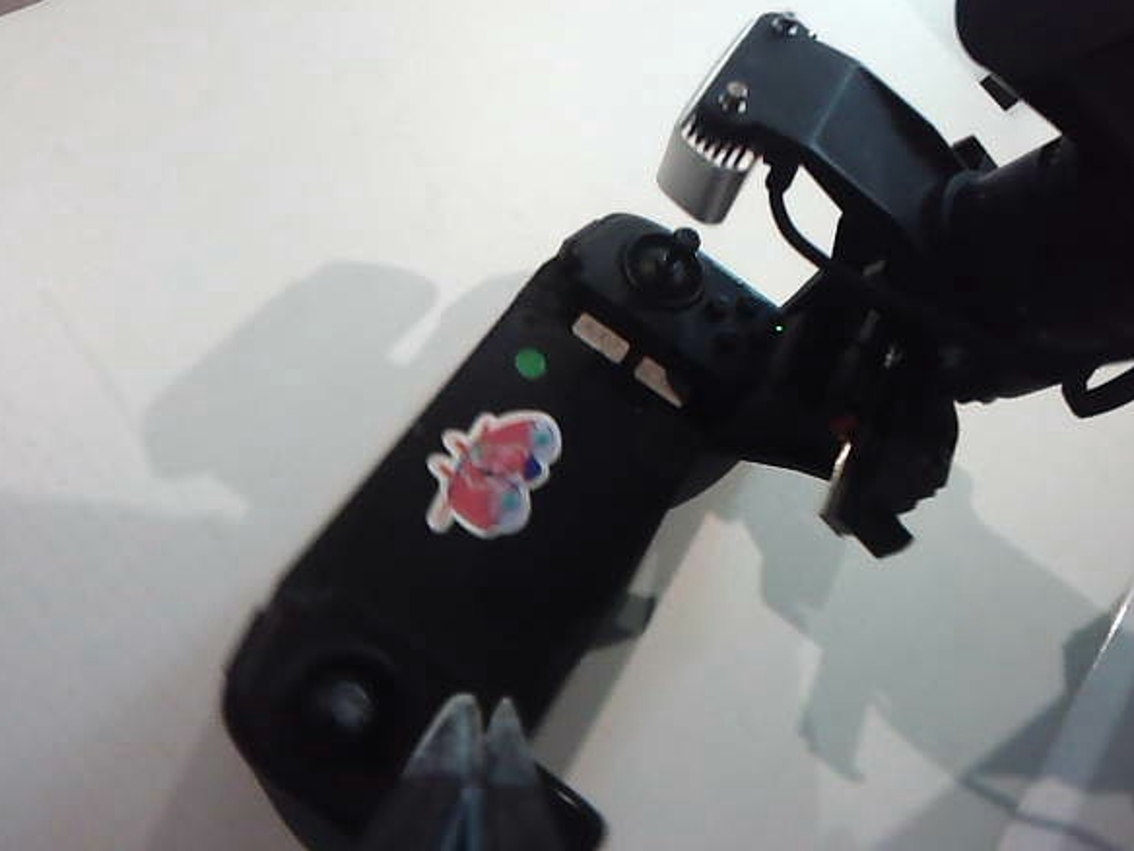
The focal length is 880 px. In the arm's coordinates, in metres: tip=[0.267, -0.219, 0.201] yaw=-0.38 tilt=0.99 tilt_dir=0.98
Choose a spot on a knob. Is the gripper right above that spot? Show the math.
Knob: at (340, 706)
Spot straight below the gripper: (350, 777)
Gap right in the image ≈ -0.004 m
Gap up in the image ≈ 0.016 m
Image right, in the arm's axes = (cos(yaw), sin(yaw)) = (cos(-0.38), sin(-0.38)) = (0.929, -0.371)
Image up, in the arm's axes = (-sin(yaw), cos(yaw)) = (0.371, 0.929)
Move = gap right × image right + gap up × image up = -0.004 × (0.929, -0.371) + 0.016 × (0.371, 0.929) = (0.002, 0.016) m
Goal = tip + move = (0.267, -0.219) + (0.002, 0.016) = (0.269, -0.203) m
Distance to move = √(0.002² + 0.016²) = 0.016 m
Lined up (within 0.02 m)? 0.016 < 0.02, so yes
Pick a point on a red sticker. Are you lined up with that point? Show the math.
Red sticker: at (494, 473)
Spot straight below the gripper: (350, 777)
Gap right in the image ≈ 0.033 m
Gap up in the image ≈ 0.084 m
Image right, in the arm's axes = (cos(yaw), sin(yaw)) = (cos(-0.38), sin(-0.38)) = (0.929, -0.371)
Image up, in the arm's axes = (-sin(yaw), cos(yaw)) = (0.371, 0.929)
Move = gap right × image right + gap up × image up = 0.033 × (0.929, -0.371) + 0.084 × (0.371, 0.929) = (0.062, 0.066) m
Goal = tip + move = (0.267, -0.219) + (0.062, 0.066) = (0.329, -0.153) m
Distance to move = √(0.062² + 0.066²) = 0.091 m
Lined up (within 0.02 m)? 0.091 ≥ 0.02, so no
